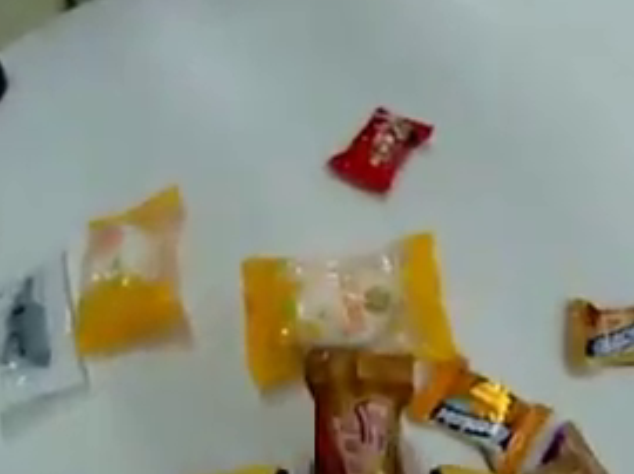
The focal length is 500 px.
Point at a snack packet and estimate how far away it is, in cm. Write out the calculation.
Pixel: (376, 301)
Edge pixels: (248, 325), (440, 292)
Apparent size = √((440 − 248)² + (325 − 292)²) = 195 px
Actual size ≈ 6.8 cm
Depth = focal length × actual size ÷ apparent size = 500 × 6.8 ÷ 195 = 17.4 cm
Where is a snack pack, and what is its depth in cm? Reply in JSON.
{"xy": [604, 336], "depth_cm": 16.1}
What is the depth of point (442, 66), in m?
0.257
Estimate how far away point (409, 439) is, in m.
0.155
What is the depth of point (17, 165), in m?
0.253
